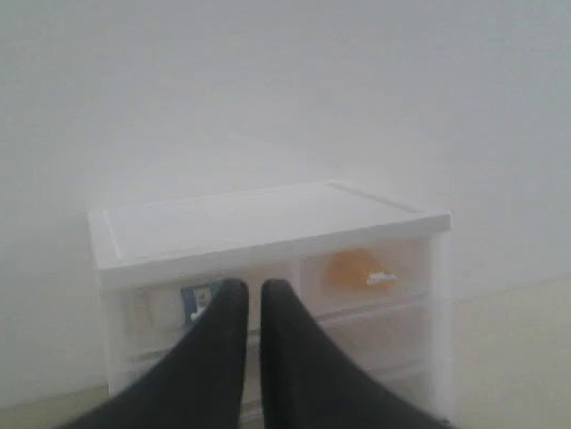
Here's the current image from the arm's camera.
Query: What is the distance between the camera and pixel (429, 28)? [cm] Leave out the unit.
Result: 75.0
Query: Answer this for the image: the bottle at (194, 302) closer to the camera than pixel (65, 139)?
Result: Yes
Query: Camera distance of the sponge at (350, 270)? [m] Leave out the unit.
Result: 0.523
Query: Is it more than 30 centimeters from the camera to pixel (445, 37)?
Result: Yes
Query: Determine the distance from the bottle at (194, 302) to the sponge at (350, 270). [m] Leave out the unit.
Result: 0.154
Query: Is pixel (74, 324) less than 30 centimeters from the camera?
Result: No
